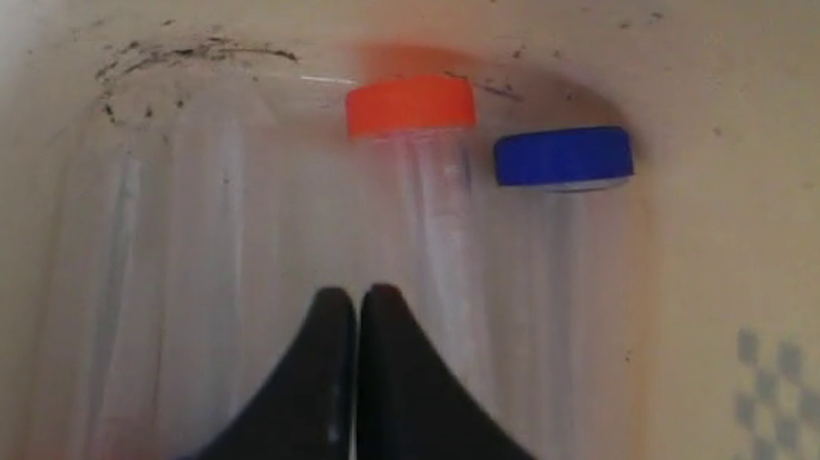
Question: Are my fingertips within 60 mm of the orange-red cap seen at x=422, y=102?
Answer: No.

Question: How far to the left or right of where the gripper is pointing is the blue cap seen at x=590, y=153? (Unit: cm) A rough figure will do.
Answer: Right: 6 cm.

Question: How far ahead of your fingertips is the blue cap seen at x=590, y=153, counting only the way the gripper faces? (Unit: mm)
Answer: 82 mm.

